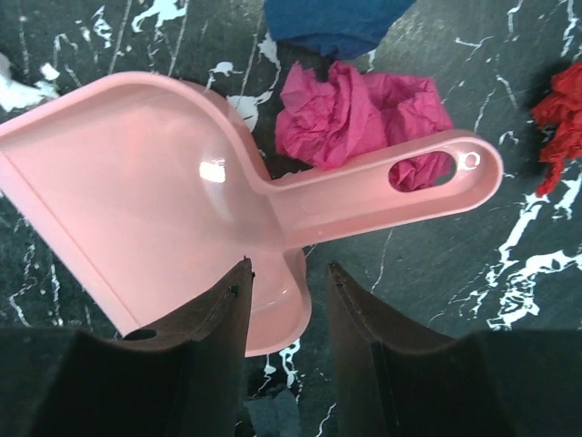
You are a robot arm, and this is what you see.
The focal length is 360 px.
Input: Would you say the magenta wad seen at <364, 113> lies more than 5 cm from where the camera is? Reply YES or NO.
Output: YES.
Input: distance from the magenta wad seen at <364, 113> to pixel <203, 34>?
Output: 7.1 cm.
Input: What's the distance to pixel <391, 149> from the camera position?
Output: 12.4 cm.
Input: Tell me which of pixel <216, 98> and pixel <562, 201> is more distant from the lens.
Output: Pixel <562, 201>.
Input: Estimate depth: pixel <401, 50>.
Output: 14.1 cm.
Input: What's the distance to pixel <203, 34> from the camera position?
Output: 13.9 cm.
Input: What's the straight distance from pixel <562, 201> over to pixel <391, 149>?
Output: 10.9 cm.
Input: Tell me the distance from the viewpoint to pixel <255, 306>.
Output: 19.6 cm.
